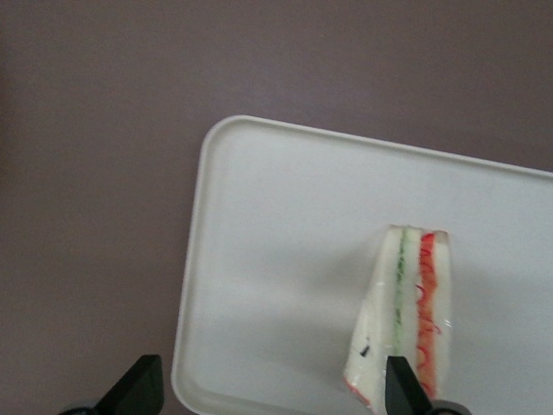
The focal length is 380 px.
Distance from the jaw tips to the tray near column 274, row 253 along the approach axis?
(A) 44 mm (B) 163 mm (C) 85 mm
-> (B)
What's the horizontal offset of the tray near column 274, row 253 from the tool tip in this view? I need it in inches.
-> 0.5 in left
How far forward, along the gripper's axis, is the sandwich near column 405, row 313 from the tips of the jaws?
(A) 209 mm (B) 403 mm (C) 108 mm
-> (C)
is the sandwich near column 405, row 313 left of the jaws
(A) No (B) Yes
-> (A)
